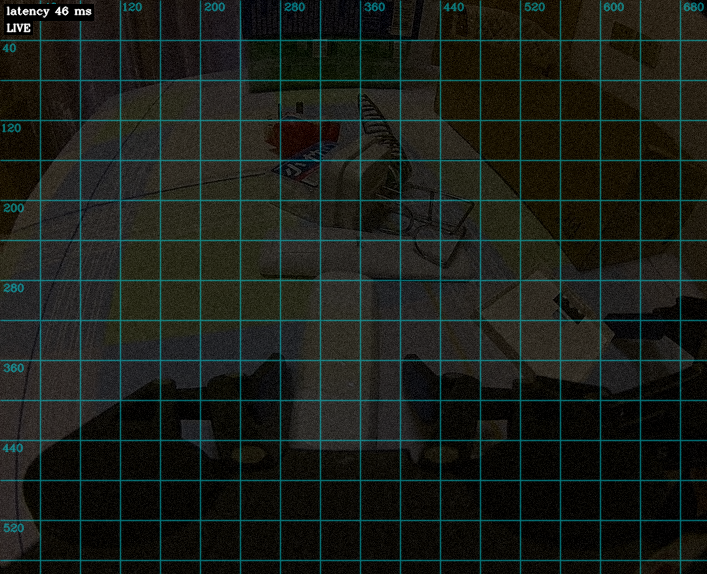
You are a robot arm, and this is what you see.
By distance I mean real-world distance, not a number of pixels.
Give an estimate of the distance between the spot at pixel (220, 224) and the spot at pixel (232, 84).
15.6 inches.
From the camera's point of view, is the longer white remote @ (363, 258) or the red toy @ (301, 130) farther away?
The red toy.
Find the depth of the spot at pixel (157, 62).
38.6 inches.
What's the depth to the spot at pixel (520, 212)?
11.4 inches.
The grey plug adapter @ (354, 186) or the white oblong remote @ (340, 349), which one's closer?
The white oblong remote.
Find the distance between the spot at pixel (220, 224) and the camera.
9.8 inches.
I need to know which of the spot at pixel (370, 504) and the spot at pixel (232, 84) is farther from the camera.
The spot at pixel (232, 84).
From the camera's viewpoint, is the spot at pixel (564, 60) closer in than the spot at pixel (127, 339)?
No.
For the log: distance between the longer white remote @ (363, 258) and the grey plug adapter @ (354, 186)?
1.9 inches.
